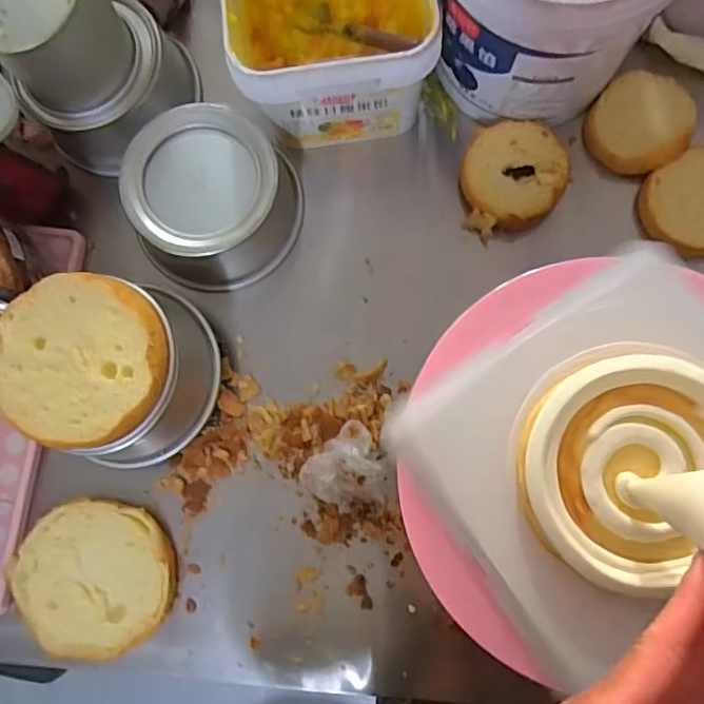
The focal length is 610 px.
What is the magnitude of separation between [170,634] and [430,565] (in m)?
0.261

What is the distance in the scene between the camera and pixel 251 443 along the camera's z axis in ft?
1.821

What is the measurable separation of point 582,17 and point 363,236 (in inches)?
9.83

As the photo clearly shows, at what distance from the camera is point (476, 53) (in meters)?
0.493

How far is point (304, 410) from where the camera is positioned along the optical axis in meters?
0.557

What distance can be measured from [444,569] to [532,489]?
92mm

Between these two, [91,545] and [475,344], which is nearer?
[475,344]

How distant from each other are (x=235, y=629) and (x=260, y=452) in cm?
15.3

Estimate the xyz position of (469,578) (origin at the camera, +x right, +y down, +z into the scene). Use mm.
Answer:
(80, 154, 417)

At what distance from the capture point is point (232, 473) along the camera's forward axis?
555 millimetres

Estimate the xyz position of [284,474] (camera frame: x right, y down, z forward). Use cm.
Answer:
(-6.1, 11.1, 55.2)

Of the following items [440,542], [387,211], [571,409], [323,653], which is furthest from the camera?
[387,211]

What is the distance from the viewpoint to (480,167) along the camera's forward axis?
0.554 meters

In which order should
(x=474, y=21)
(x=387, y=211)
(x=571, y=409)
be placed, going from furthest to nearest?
(x=387, y=211) > (x=474, y=21) > (x=571, y=409)

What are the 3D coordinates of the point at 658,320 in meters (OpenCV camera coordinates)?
(0.203, -0.021, 0.406)

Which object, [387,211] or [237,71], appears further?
[387,211]

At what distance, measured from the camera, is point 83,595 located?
0.528m

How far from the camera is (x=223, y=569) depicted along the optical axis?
21.20 inches

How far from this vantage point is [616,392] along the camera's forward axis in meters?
0.390

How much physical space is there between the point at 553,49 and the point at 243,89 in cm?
23.8

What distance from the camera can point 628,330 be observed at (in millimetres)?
406

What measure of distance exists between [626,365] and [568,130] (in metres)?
0.299

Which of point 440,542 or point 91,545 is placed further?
point 91,545
